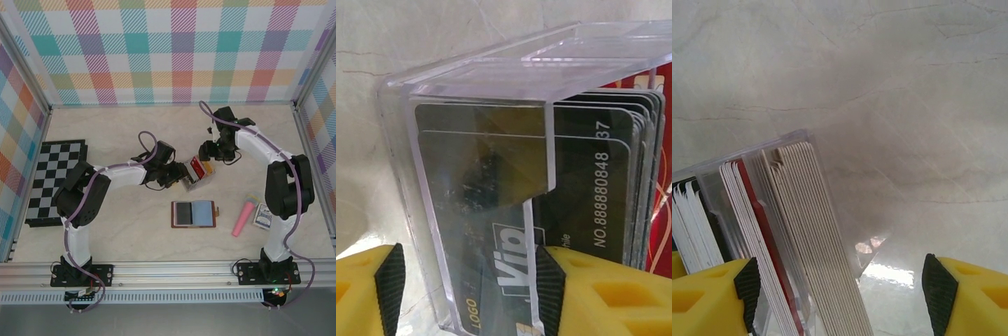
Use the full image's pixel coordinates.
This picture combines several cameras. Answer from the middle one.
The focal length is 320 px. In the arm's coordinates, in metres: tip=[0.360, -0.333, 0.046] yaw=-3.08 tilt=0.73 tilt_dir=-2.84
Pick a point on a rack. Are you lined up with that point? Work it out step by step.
Rack: pixel (480, 78)
Where the gripper would land, going straight down: (449, 246)
Gap right in the image: about 0.009 m
Gap up in the image: about 0.051 m
Image right, in the arm's axes = (cos(yaw), sin(yaw)) = (cos(-3.08), sin(-3.08)) = (-0.998, -0.062)
Image up, in the arm's axes = (-sin(yaw), cos(yaw)) = (0.062, -0.998)
Move = gap right * image right + gap up * image up = 0.009 * (-0.998, -0.062) + 0.051 * (0.062, -0.998) = (-0.006, -0.051) m
Goal = tip + move = (0.360, -0.333) + (-0.006, -0.051) = (0.354, -0.384) m
Length of the move = sqrt((-0.006)^2 + (-0.051)^2) = 0.051 m
Lined up (within 0.02 m)? 0.051 >= 0.02, so no
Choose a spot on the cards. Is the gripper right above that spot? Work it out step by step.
Cards: pixel (595, 188)
Where the gripper would land, going straight down: (449, 246)
Gap right in the image: about 0.014 m
Gap up in the image: about 0.028 m
Image right, in the arm's axes = (cos(yaw), sin(yaw)) = (cos(-3.08), sin(-3.08)) = (-0.998, -0.062)
Image up, in the arm's axes = (-sin(yaw), cos(yaw)) = (0.062, -0.998)
Move = gap right * image right + gap up * image up = 0.014 * (-0.998, -0.062) + 0.028 * (0.062, -0.998) = (-0.012, -0.029) m
Goal = tip + move = (0.360, -0.333) + (-0.012, -0.029) = (0.348, -0.362) m
Length of the move = sqrt((-0.012)^2 + (-0.029)^2) = 0.031 m
Lined up (within 0.02 m)? 0.031 >= 0.02, so no
